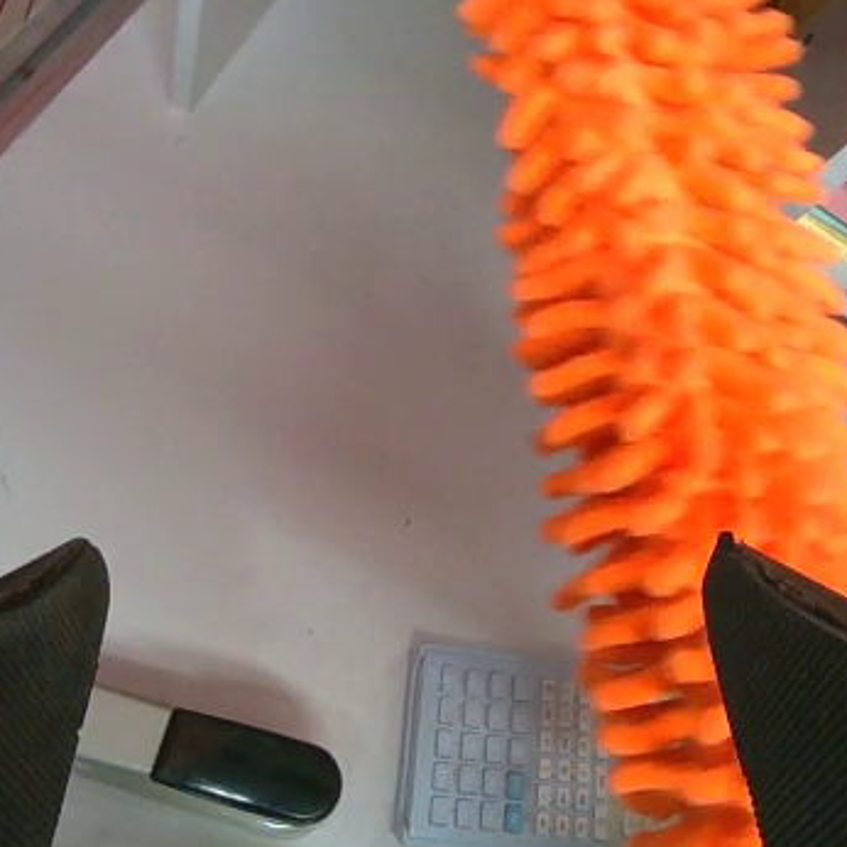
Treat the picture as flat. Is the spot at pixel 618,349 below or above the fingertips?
The spot at pixel 618,349 appears above the fingertips in the picture.
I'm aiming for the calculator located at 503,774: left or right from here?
My answer: right.
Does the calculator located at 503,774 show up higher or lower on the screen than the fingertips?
In the picture, the calculator located at 503,774 appears lower than the fingertips.
